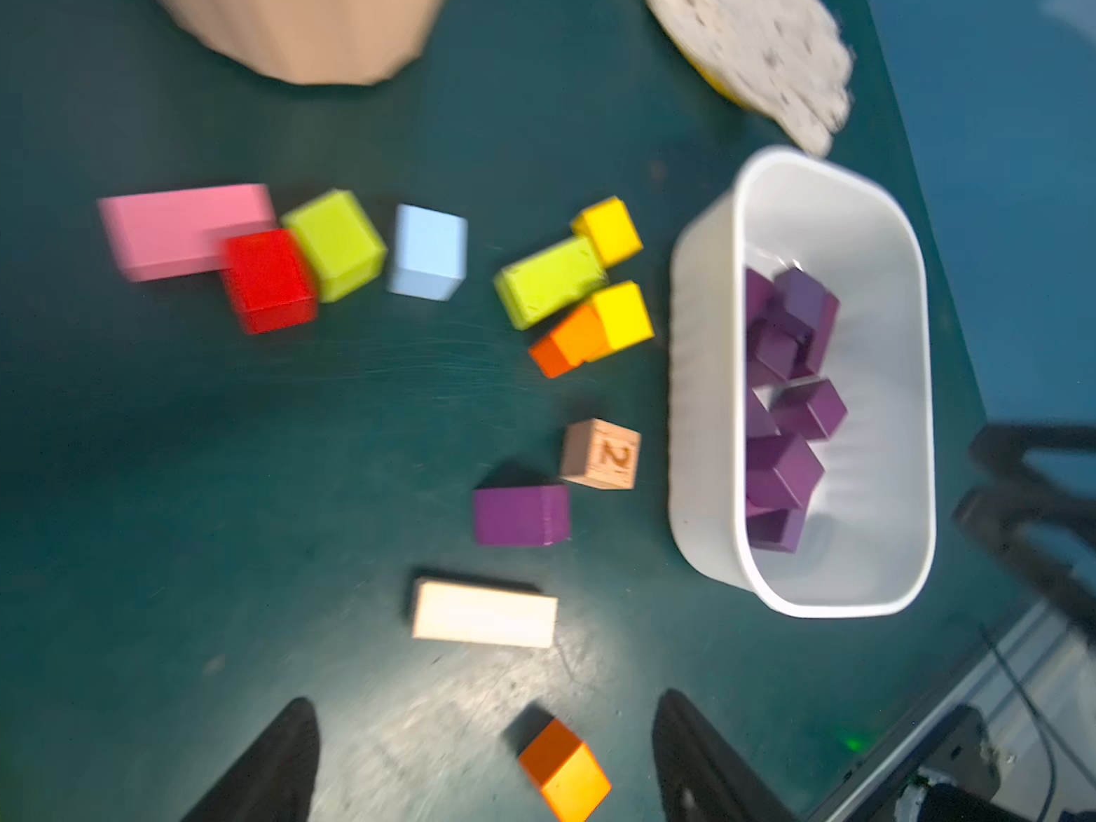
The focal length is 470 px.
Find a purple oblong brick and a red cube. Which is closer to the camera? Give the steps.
Purple oblong brick: at (785, 469), depth ≈ 26.6 cm
Red cube: at (272, 291), depth ≈ 19.7 cm
Comparison: 19.7 < 26.6
Closer to the camera: red cube
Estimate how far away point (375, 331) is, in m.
0.240
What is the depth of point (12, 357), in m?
0.189
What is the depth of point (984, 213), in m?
0.415
